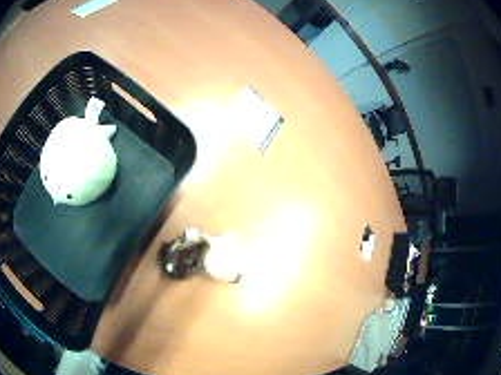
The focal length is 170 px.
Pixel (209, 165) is 0.0 centimetres above the work surface.
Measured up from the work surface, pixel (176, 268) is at 7.9 centimetres.
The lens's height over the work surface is 34.3 centimetres.
